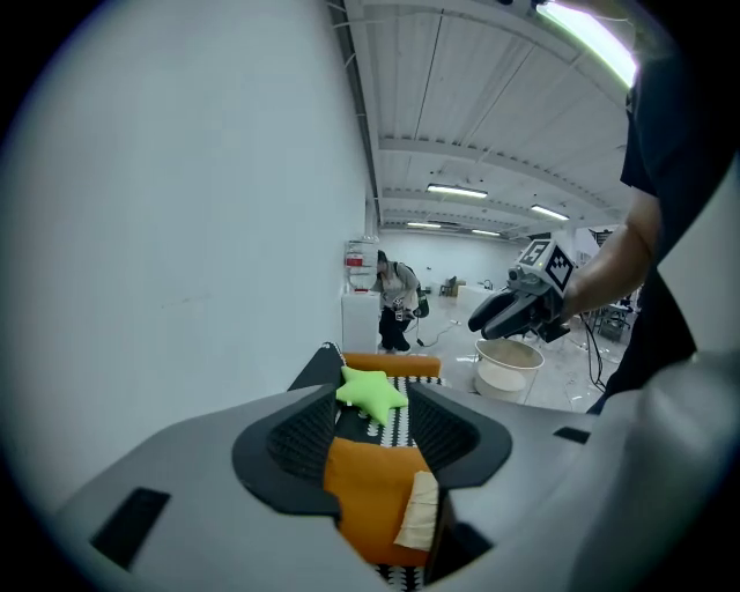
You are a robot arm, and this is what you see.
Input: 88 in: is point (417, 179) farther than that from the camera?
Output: yes
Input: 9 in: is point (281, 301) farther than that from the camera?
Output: yes
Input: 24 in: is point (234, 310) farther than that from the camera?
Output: no
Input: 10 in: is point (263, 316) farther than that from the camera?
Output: yes
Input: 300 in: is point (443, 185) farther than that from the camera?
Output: no
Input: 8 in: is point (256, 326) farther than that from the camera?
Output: yes
